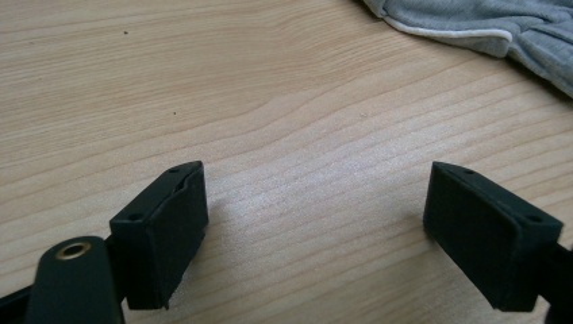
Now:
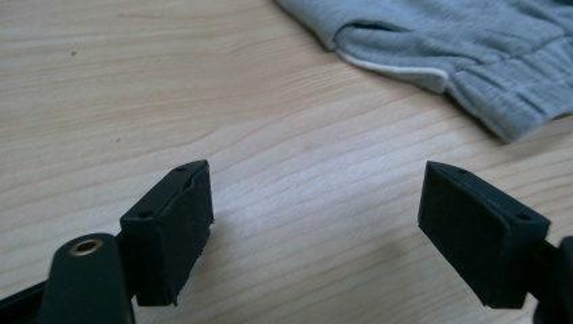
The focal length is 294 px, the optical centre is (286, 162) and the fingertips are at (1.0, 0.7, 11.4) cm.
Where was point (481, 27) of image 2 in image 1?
out of view
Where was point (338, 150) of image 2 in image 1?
[396, 117]
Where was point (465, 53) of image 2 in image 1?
[531, 12]
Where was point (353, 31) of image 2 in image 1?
out of view
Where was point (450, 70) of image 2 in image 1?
[515, 31]
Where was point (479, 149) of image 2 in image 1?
[549, 113]
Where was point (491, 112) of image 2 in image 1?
[564, 73]
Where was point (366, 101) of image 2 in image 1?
[422, 69]
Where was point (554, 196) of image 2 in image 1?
out of view
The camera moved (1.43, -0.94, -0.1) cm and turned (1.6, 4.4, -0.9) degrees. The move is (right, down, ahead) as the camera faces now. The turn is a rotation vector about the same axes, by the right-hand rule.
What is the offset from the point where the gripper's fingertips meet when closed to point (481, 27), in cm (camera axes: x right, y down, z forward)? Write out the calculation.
In image 1: out of view, so can't triangulate
Depth by eye ~ 16.0 cm
Right of the camera = (x - centre x) * depth / focal length = (481 - 286) * 16.0 / 294 = 10.6 cm
Down from the camera = (y - centre y) * depth / focal length = (27 - 162) * 16.0 / 294 = -7.3 cm
Offset = (right, down, depth) - fingertips = (10.6, -7.3, 16.0) - (1.0, 0.7, 11.4) = (9.6, -8.0, 4.6) cm
Between the fingers? no
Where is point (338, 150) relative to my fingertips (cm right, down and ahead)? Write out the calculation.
In image 1: (396, 117)
Lens distortion: small
Without the rotation = (396, 117) rotated by (-1.6, -4.4, 0.9) degrees = (371, 128)
Parallax in x = 371 - 338 = 33 px
Pixels from centre = 371 - 286 = 85 px
Depth = (focal length * move right - pixels from centre * move ahead) / parallax = (294 * 1.43 - 85 * (-0.1)) / 33 = (420.42 - (-8.5)) / 33 = 428.92 / 33 = 13.0 cm
Right of the camera = (x - centre x) * depth / focal length = (338 - 286) * 13.0 / 294 = 2.3 cm
Down from the camera = (y - centre y) * depth / focal length = (150 - 162) * 13.0 / 294 = -0.5 cm
Offset = (right, down, depth) - fingertips = (2.3, -0.5, 13.0) - (1.0, 0.7, 11.4) = (1.3, -1.2, 1.6) cm
Between the fingers? no
